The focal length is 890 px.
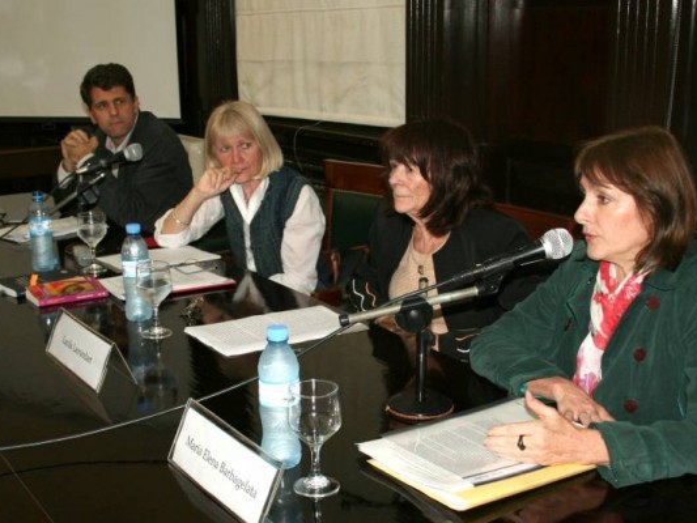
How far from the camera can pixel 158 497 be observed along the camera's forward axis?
126cm

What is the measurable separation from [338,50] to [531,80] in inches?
45.3

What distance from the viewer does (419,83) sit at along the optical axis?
3.50 meters

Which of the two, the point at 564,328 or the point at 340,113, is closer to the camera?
the point at 564,328

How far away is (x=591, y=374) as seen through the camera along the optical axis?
1727mm

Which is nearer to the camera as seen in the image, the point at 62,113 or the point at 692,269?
the point at 692,269

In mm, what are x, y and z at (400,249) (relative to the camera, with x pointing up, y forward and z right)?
(34, 2417, 141)

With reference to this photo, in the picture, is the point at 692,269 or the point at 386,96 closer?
the point at 692,269

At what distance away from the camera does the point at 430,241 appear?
7.67 ft

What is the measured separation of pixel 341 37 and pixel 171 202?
1.16 m

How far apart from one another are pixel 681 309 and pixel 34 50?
4559mm

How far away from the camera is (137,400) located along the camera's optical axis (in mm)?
1611

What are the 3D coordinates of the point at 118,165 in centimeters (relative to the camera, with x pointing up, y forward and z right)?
(36, 335, -86)

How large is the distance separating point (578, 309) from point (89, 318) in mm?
1121

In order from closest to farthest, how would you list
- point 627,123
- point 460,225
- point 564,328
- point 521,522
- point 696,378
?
point 521,522 < point 696,378 < point 564,328 < point 460,225 < point 627,123

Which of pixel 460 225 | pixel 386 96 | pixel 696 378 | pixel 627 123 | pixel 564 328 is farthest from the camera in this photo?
pixel 386 96

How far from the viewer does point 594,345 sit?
172 centimetres

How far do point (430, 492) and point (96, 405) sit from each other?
678 mm

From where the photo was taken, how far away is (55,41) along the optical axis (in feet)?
17.0

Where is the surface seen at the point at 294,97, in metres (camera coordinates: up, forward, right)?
(0.79, 4.32, -0.26)

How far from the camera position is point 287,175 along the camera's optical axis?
2.83 meters

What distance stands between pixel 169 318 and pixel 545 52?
1.68 m

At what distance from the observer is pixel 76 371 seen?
175 centimetres
